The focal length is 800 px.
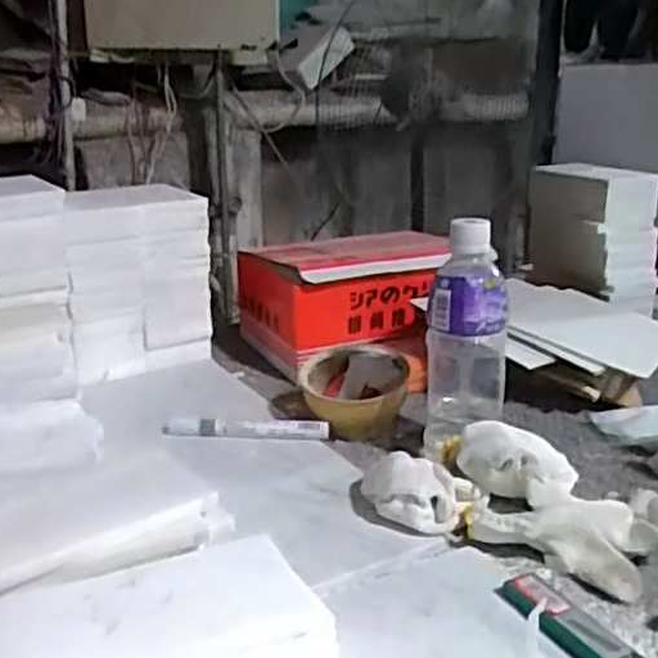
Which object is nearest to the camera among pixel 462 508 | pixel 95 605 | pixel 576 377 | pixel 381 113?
pixel 95 605

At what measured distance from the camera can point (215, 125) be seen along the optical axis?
2.46 metres

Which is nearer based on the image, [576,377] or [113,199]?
[576,377]

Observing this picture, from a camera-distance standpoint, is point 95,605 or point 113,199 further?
point 113,199

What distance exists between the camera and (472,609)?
1.587ft

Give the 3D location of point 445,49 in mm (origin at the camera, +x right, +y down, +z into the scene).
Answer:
(328, -789, 2250)

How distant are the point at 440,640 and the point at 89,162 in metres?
2.25

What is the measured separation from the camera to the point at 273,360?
2.982 ft

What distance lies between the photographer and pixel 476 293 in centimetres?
59.7

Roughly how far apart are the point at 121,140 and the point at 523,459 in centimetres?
219.6

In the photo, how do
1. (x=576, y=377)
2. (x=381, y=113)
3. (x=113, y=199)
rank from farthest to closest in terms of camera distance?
1. (x=381, y=113)
2. (x=113, y=199)
3. (x=576, y=377)

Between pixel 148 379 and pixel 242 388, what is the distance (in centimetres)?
11.0

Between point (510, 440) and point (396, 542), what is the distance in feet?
0.35

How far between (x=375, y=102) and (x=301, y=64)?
315mm

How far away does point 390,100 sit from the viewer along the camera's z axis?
7.298 feet

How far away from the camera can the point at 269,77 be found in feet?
7.99

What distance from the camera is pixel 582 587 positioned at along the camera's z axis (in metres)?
0.51

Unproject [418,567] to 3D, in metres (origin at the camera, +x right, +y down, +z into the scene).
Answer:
(0.059, 0.157, 0.528)

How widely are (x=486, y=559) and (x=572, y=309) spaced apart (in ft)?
1.39

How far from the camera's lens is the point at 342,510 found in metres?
0.60

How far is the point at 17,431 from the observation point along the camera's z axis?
663mm

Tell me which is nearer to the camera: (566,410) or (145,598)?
(145,598)

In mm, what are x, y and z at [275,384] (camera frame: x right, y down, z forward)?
(-57, 60, 854)
